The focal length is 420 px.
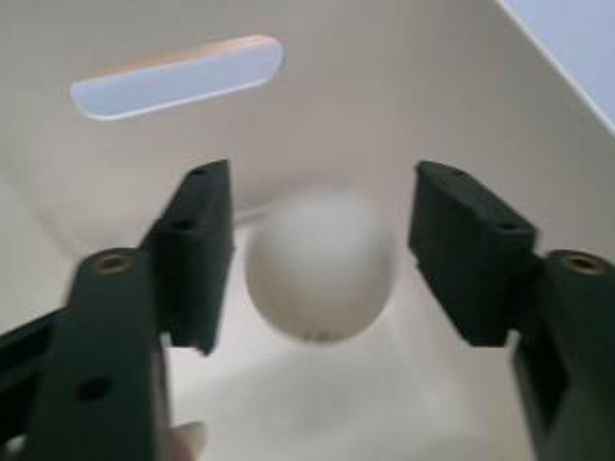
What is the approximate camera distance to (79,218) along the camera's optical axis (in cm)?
20.0

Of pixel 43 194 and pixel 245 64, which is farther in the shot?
pixel 245 64

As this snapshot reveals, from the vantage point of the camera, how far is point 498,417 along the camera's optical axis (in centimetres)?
20.8

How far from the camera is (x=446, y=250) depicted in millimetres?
95

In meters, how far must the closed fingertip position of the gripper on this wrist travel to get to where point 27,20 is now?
0.110

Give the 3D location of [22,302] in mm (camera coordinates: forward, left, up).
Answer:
(195, 137, -35)

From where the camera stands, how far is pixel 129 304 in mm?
66

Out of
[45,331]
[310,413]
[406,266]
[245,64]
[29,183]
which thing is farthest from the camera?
[245,64]

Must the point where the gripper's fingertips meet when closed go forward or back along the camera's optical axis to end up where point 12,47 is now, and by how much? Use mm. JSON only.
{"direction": "forward", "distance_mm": 23}

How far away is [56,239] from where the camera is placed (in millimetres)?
201

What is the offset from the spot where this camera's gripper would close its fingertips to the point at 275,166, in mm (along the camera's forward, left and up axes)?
(112, 18, 29)

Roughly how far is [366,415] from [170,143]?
0.522 ft

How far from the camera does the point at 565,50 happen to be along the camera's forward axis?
1.089ft

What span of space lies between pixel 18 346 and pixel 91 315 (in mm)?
17

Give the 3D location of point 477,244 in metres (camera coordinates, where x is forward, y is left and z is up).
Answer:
(0.083, -0.033, -0.003)

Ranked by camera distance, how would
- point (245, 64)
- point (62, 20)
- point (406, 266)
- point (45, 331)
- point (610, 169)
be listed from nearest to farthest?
point (45, 331) → point (610, 169) → point (62, 20) → point (406, 266) → point (245, 64)

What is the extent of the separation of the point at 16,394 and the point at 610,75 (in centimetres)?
40.6

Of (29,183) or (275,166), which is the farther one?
(275,166)

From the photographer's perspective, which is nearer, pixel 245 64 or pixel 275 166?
pixel 275 166

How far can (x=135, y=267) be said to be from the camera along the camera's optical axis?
0.076 metres

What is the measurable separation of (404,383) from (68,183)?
0.610 ft

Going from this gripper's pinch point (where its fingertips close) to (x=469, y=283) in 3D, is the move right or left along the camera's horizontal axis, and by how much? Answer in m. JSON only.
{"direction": "right", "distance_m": 0.032}

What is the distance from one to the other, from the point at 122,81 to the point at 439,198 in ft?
0.841

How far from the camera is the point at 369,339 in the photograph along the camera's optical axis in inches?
8.56

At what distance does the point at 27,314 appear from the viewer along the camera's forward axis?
0.195 meters

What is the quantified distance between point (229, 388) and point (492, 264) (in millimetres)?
159

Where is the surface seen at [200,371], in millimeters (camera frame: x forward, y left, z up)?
(205, 53, -70)
